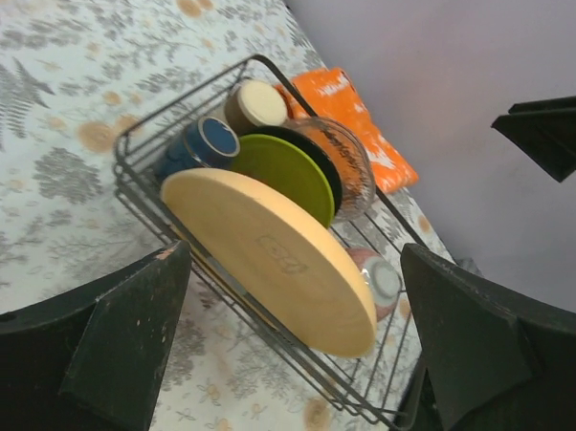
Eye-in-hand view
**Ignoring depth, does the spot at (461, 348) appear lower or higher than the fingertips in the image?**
lower

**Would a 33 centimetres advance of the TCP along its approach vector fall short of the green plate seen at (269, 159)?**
no

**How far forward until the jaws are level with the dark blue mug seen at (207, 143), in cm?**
19.9

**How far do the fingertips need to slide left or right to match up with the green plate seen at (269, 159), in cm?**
3.3 to the left

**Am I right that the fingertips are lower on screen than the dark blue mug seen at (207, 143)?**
yes

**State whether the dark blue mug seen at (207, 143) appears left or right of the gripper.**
left

